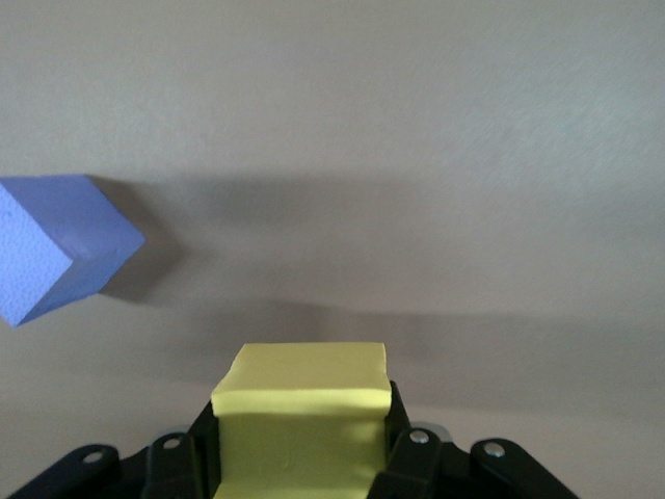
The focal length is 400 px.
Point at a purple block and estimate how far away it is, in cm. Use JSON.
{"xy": [65, 239], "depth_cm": 21.5}
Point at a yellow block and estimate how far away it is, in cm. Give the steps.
Location: (301, 410)
Edges: (219, 421), (382, 421)
Apparent span = 382 - 219 = 163 px
True span ≈ 5.1 cm
Depth = focal length * true span / apparent span = 400 * 5.1 / 163 = 12.5 cm
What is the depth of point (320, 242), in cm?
24.6
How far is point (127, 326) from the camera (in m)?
0.282
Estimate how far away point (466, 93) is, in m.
0.215
